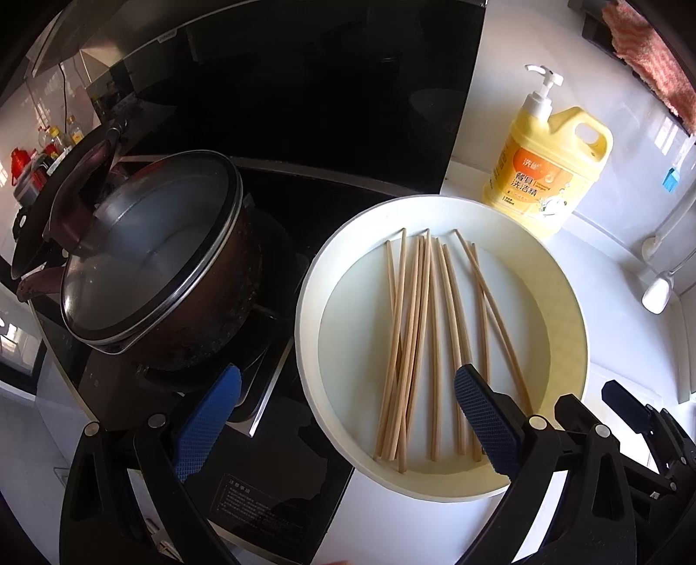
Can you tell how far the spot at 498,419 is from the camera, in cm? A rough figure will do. 7
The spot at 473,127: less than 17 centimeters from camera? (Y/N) N.
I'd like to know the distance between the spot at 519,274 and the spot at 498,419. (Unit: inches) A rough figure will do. 11
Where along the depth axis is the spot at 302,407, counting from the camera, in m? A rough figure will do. 0.24
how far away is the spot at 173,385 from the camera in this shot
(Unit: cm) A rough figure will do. 21
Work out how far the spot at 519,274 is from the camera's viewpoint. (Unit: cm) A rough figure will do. 28
